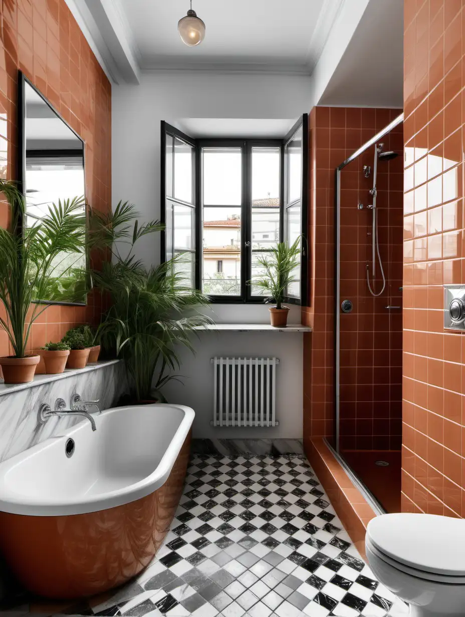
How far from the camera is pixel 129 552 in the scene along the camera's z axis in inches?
56.5

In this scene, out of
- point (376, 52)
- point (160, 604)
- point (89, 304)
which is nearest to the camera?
point (160, 604)

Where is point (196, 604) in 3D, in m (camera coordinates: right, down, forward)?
(-0.13, 1.10, 1.44)

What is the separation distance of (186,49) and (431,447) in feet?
9.48

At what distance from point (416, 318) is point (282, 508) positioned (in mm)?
1388

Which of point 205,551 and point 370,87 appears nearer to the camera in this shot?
point 205,551

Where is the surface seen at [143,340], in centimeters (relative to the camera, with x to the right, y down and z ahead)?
(-59, 21, 255)

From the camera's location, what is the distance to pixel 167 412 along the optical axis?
2.40 m

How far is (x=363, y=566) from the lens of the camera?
5.48 feet

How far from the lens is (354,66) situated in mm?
2303

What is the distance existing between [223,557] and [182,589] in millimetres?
266

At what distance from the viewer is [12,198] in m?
1.59

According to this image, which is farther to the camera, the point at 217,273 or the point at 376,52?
the point at 217,273

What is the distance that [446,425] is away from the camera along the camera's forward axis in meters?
1.23

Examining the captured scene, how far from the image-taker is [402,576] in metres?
0.94

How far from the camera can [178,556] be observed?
5.65 feet

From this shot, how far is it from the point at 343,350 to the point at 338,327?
17 centimetres

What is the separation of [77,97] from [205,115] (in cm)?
97

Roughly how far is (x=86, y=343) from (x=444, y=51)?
6.81 ft

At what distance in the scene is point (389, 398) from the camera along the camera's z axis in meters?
2.75

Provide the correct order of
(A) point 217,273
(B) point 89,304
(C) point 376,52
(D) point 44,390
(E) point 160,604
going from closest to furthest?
(E) point 160,604 < (D) point 44,390 < (C) point 376,52 < (B) point 89,304 < (A) point 217,273

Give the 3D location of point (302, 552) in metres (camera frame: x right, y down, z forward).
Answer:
(0.32, 1.12, 1.77)

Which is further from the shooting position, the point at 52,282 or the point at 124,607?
the point at 52,282
